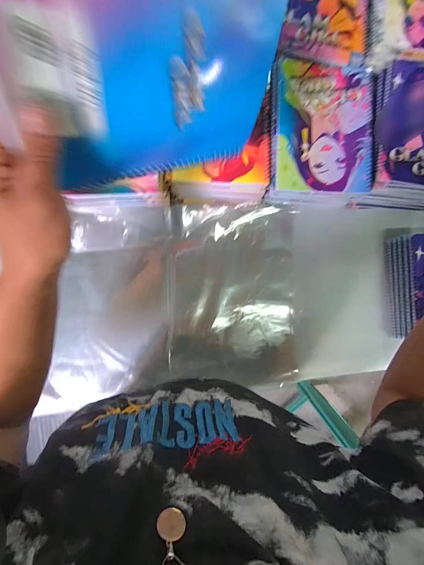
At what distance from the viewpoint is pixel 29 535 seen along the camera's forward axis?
0.475 feet

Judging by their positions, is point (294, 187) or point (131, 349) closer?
point (294, 187)

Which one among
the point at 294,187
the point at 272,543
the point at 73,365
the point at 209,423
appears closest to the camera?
the point at 272,543

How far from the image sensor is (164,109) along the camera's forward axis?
7.38 inches

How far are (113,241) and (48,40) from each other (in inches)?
13.15

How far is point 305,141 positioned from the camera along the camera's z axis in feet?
1.234

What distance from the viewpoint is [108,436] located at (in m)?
0.216

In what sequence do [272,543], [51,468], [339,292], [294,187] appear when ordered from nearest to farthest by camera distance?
1. [272,543]
2. [51,468]
3. [294,187]
4. [339,292]

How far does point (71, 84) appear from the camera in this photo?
15.0 cm

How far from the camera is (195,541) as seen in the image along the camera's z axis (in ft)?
0.477

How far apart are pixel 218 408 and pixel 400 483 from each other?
0.158 meters

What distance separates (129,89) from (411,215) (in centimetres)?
55.0

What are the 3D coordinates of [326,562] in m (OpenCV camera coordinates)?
(0.067, 0.163, 0.143)

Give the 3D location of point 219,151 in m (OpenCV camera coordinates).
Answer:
(0.008, -0.132, 0.247)

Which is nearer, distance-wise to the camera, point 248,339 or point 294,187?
point 294,187

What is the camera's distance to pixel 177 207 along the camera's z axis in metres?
0.456

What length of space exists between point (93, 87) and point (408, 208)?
563 mm

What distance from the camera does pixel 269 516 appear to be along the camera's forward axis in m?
0.161

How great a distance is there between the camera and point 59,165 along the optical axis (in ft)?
0.555

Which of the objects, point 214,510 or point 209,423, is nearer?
point 214,510

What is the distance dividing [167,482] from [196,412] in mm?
67

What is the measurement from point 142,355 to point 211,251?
23.4 cm

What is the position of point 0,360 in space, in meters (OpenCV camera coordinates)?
(-0.183, 0.067, 0.213)
